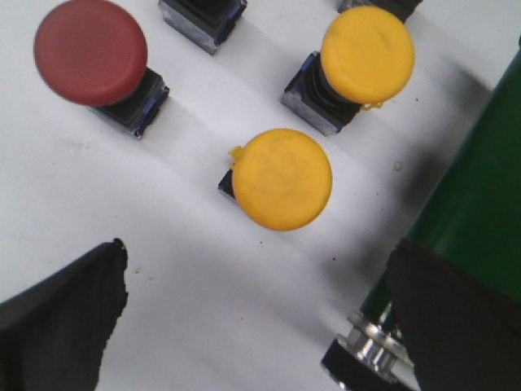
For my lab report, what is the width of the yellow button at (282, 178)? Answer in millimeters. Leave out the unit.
38

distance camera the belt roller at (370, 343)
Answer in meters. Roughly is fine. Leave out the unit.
0.16

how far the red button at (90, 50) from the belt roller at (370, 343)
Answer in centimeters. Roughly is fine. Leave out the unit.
15

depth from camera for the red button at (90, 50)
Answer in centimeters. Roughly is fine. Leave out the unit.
14

